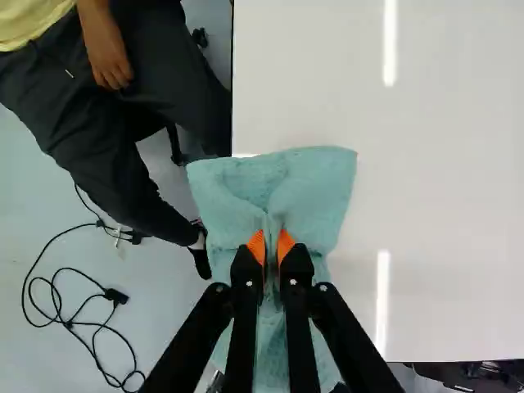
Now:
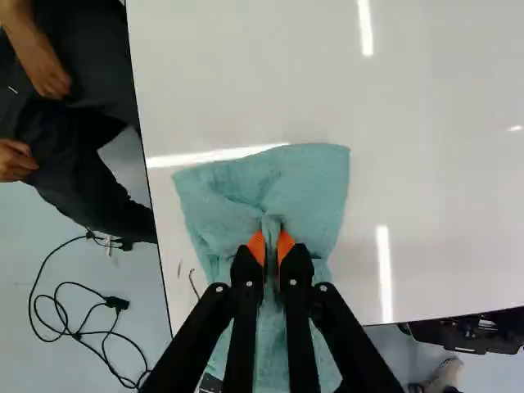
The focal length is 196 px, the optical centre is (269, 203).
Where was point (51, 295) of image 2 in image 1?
[49, 279]
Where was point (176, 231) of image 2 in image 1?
hidden
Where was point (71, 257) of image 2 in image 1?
[77, 243]
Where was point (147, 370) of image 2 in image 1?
[136, 370]
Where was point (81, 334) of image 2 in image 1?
[73, 323]
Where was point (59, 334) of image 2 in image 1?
[50, 320]
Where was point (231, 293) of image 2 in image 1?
on the gripper
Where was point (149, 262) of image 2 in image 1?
[157, 258]
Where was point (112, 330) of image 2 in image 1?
[106, 323]
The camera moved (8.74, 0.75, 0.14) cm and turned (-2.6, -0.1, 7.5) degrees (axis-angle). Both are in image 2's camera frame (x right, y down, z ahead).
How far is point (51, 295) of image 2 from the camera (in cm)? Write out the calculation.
In image 1: (49, 279)
Lens distortion: too large to triangulate
Estimated depth ~ 111.8 cm
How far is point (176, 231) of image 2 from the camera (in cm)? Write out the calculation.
In image 1: hidden, so can't triangulate
Estimated depth ~ 21.9 cm
